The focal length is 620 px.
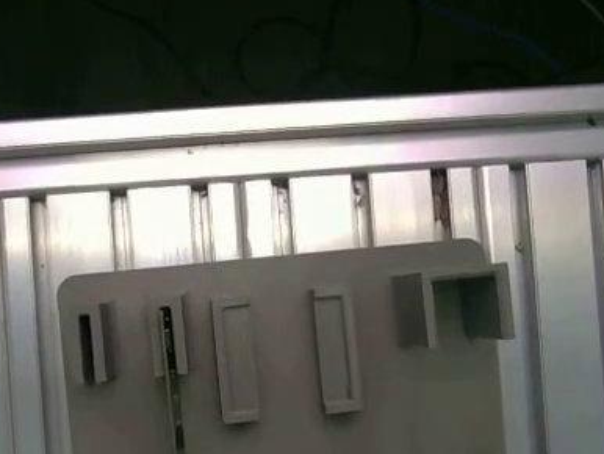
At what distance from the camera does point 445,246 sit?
31.3cm

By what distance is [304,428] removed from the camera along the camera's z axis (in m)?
0.290

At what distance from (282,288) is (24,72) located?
1018mm

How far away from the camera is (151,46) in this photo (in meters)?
1.162

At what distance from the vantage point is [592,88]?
0.339 metres

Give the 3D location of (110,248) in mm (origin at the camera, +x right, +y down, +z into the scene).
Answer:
(-94, 10, 296)

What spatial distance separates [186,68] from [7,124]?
2.981 ft

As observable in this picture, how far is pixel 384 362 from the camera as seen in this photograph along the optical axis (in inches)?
11.80

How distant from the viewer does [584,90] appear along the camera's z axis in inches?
13.31

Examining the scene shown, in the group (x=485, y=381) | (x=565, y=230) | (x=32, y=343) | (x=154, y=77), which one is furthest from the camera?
(x=154, y=77)

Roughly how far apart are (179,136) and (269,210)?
0.057 m

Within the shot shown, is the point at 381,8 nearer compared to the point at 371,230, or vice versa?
the point at 371,230

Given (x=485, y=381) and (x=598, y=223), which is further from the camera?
(x=598, y=223)

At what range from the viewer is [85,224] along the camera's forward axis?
296mm

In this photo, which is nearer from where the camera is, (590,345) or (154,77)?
(590,345)

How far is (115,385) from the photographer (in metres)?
0.280

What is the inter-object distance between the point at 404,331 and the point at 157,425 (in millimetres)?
125

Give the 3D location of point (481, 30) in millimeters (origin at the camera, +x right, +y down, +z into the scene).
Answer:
(334, -368, 1263)

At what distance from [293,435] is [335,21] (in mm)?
1050

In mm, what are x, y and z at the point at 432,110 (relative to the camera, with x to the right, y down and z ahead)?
(64, -57, 326)

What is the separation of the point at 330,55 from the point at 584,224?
3.084 ft

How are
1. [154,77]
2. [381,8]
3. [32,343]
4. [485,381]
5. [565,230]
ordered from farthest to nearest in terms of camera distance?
1. [381,8]
2. [154,77]
3. [565,230]
4. [485,381]
5. [32,343]

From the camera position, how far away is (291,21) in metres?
1.207
